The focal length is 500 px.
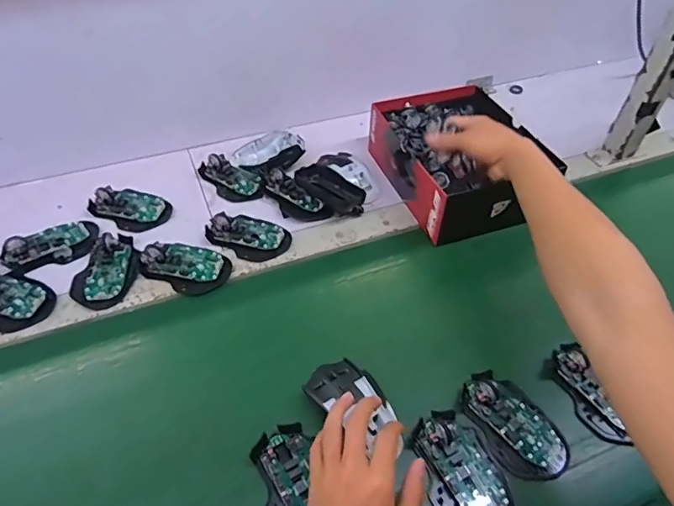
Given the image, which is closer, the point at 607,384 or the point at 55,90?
the point at 607,384

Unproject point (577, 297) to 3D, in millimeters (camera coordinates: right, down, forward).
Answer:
(213, 40, 439)

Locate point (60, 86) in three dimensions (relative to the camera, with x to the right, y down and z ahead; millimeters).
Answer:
(-412, -248, 739)

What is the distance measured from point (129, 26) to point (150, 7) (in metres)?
0.04

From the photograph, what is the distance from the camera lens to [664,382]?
1.135 ft

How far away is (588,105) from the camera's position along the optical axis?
3.169 ft

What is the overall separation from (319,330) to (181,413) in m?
0.19

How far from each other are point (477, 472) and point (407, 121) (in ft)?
1.68

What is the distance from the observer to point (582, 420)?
0.51 metres

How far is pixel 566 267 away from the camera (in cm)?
45.9

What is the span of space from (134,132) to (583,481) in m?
0.79

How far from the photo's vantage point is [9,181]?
736mm

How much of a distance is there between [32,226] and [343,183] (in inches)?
17.19

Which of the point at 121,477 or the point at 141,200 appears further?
the point at 141,200

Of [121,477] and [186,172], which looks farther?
[186,172]

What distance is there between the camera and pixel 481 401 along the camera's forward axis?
1.678 feet

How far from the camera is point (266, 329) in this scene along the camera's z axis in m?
0.62

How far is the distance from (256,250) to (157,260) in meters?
0.12

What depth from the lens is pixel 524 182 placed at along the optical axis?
54.6 cm

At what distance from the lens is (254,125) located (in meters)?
0.92

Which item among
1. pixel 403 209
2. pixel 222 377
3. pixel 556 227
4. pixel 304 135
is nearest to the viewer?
pixel 556 227

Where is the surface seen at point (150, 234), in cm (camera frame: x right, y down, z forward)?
(-25.7, -2.6, 68.3)

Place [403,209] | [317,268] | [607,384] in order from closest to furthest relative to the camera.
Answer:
[607,384]
[317,268]
[403,209]
